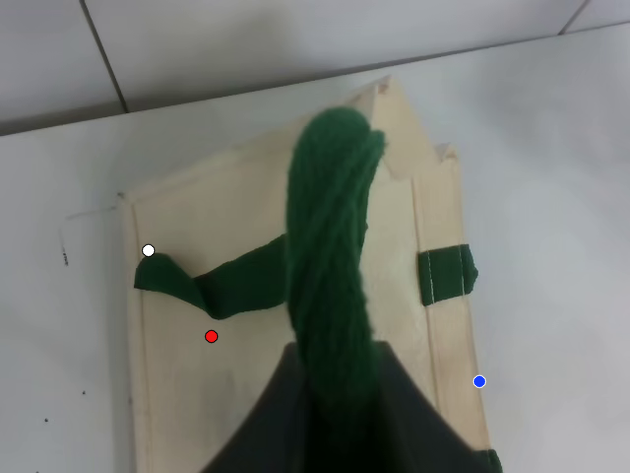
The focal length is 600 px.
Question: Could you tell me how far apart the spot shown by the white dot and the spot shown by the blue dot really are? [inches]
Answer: 10.1 inches

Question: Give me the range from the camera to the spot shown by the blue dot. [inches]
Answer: 16.7 inches

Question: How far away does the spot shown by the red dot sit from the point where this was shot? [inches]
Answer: 16.5 inches

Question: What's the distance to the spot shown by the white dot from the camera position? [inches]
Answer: 17.3 inches

